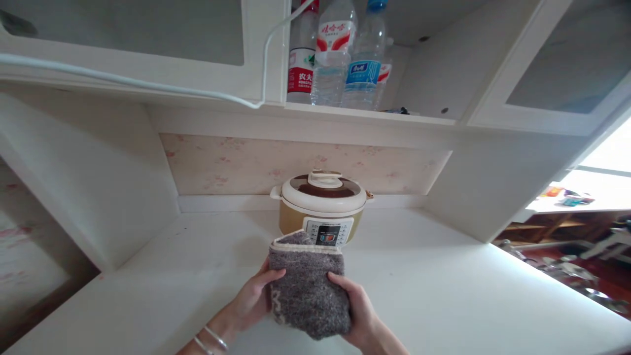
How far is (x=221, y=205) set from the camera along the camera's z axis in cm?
68.5

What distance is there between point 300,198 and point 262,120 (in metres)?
0.322

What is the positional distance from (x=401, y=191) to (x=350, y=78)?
772 millimetres

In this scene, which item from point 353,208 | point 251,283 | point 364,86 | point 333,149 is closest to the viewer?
point 251,283

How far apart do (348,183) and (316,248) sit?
0.267 m

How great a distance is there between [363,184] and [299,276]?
1.955 feet

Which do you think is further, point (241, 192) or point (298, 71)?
point (241, 192)

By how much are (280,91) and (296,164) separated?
16.11 inches

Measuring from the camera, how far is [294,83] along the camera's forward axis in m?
0.305

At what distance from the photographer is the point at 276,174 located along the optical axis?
25.41 inches

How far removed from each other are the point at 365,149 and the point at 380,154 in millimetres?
82

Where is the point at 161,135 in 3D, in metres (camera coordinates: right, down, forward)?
(-0.478, -0.179, 0.498)

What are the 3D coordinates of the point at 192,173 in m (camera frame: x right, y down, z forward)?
(-0.450, -0.015, 0.599)

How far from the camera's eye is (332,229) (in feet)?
1.304

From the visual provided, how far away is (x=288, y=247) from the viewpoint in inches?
12.30

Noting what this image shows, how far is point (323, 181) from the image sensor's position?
1.562 feet

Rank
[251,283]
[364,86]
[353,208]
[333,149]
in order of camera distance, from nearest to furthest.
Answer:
1. [251,283]
2. [364,86]
3. [353,208]
4. [333,149]

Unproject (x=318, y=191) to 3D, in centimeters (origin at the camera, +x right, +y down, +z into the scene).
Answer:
(3.0, 5.2, 41.8)

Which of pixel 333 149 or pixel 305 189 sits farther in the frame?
pixel 333 149

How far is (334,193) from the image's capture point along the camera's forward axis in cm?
41.3

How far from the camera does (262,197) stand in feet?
2.402

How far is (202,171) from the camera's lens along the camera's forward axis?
0.596m
